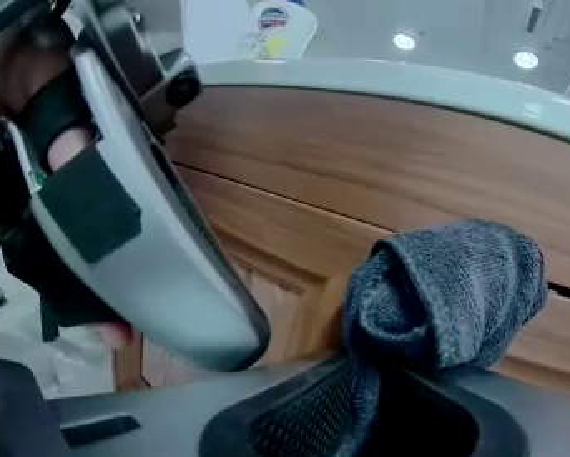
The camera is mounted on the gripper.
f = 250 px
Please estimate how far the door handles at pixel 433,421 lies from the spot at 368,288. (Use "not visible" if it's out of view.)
not visible
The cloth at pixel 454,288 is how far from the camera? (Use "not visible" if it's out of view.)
approximately 0.07 m
